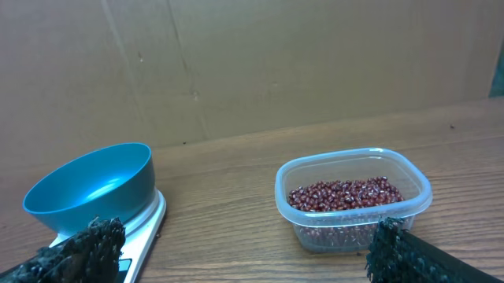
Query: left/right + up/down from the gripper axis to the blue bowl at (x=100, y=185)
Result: left: 25.4 cm; down: 17.7 cm
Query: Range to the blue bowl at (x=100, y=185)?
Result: approx. 42.9 cm
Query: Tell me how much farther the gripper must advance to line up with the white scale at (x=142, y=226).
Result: approx. 20.1 cm
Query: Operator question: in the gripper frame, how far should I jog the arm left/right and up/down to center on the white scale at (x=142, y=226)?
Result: left: 15.1 cm; down: 18.7 cm
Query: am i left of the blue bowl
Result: no
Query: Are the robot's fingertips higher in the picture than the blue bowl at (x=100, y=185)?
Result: no
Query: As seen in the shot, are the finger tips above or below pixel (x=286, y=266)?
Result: above
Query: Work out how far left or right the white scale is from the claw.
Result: left: 15.1 cm
